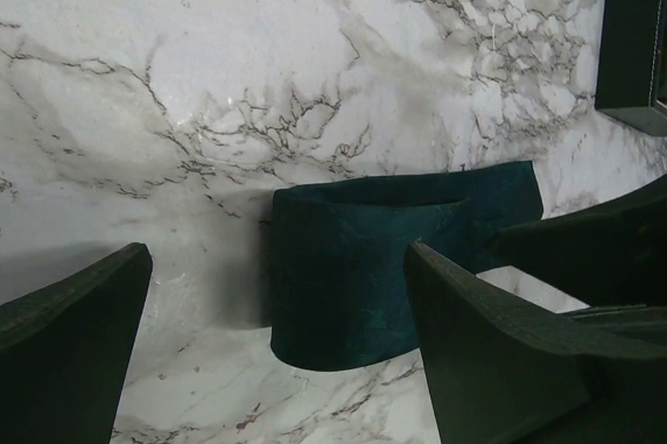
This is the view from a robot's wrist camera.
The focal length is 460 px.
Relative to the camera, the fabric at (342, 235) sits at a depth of 16.5 cm.
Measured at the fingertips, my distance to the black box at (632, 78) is 44.7 cm.
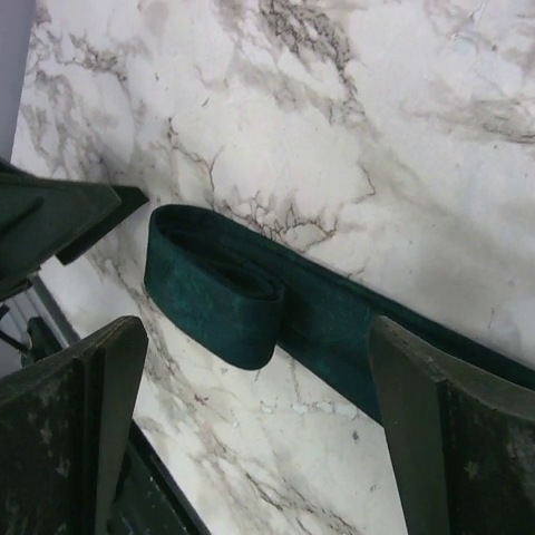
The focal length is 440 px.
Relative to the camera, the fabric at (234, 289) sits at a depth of 19.9 cm.
